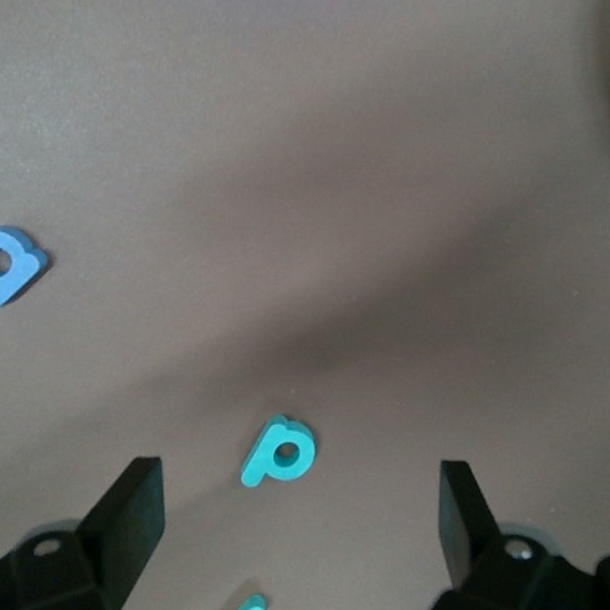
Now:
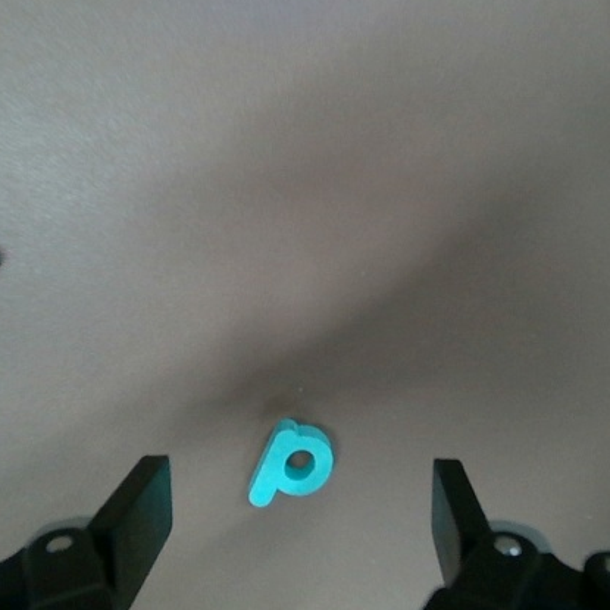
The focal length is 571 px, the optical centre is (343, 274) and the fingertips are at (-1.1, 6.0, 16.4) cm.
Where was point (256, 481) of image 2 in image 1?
[248, 465]
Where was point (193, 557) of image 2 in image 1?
[190, 526]
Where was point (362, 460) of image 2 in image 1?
[342, 451]
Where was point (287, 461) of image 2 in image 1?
[276, 451]
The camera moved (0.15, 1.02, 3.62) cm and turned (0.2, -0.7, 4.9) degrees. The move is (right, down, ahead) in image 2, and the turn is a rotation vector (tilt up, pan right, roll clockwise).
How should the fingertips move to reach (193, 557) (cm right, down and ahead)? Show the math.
Match in image 1: (190, 526)
Lens distortion: small
Corrected for the turn = (190, 526) rotated by (-0.2, 0.7, -4.9) degrees = (219, 539)
Parallax in x = 219 − 193 = 26 px
Pixels from centre = 219 − 343 = -124 px
Depth = (focal length × move right − pixels from centre × move ahead) / parallax = (571 × 0.15 − (-124) × 3.62) / 26 = (85.65 − (-448.88)) / 26 = 534.53 / 26 = 20.6 cm
Right of the camera = (x − centre x) × depth / focal length = (193 − 343) × 20.6 / 571 = -5.4 cm
Down from the camera = (y − centre y) × depth / focal length = (557 − 274) × 20.6 / 571 = 10.2 cm
Offset = (right, down, depth) − fingertips = (-5.4, 10.2, 20.6) − (-1.1, 6.0, 16.4) = (-4.3, 4.2, 4.2) cm
Between the fingers? no
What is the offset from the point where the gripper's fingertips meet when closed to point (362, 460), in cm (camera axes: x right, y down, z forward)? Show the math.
Match in image 1: (342, 451)
Lens distortion: small
Corrected for the turn = (342, 451) rotated by (-0.2, 0.7, -4.9) degrees = (364, 452)
Parallax in y = 452 − 460 = -8 px, too small to triangulate
Depth by eye ≈ 21.5 cm
Right of the camera = (x − centre x) × depth / focal length = (362 − 343) × 21.5 / 571 = 0.7 cm
Down from the camera = (y − centre y) × depth / focal length = (460 − 274) × 21.5 / 571 = 7.0 cm
Offset = (right, down, depth) − fingertips = (0.7, 7.0, 21.5) − (-1.1, 6.0, 16.4) = (1.8, 1.0, 5.1) cm
Between the fingers? no
